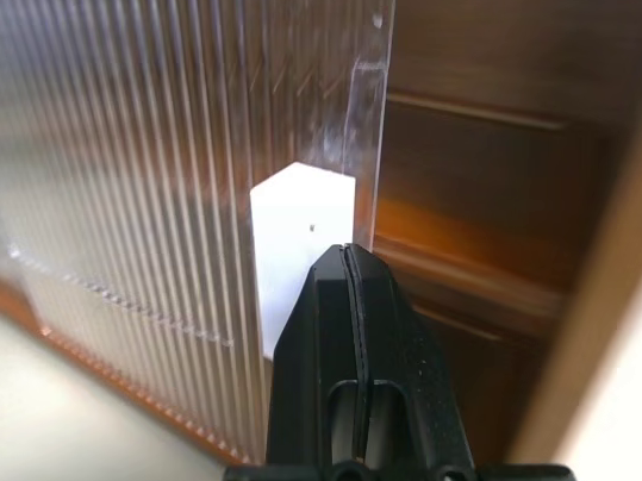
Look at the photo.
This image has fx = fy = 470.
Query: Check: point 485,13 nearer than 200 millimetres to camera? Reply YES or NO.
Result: YES
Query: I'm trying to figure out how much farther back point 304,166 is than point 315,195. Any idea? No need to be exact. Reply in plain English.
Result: The distance from the camera to point 304,166 minus the distance to point 315,195 comes out to 21 millimetres.
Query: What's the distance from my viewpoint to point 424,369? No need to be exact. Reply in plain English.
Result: Point 424,369 lies at roughly 73 millimetres from the camera.
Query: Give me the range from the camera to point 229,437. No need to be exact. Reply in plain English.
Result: The z-distance from the camera to point 229,437 is 256 millimetres.
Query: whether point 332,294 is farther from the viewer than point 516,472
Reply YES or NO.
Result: YES
